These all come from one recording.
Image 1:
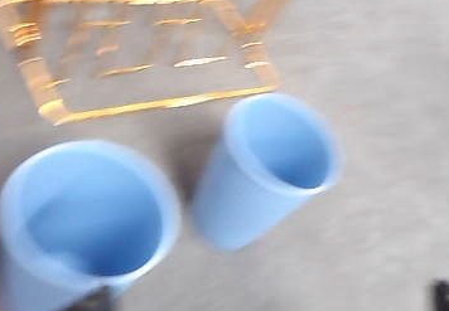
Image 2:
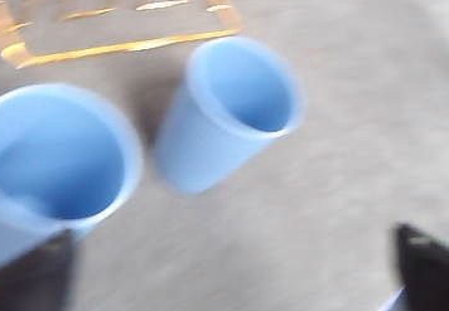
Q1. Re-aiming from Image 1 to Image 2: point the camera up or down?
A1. Down.

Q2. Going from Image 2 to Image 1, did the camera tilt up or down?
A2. Up.

